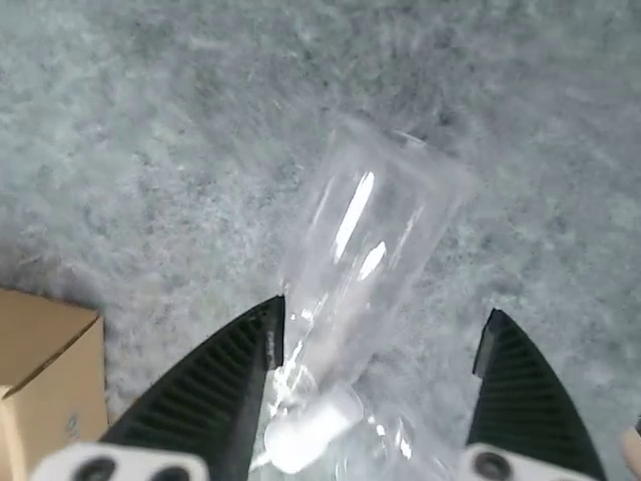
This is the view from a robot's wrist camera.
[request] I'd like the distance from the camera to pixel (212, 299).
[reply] 185 millimeters
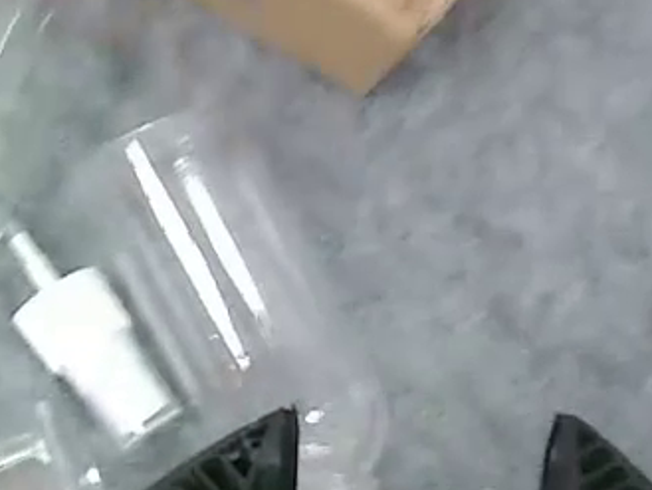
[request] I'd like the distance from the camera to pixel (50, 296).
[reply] 206 millimeters
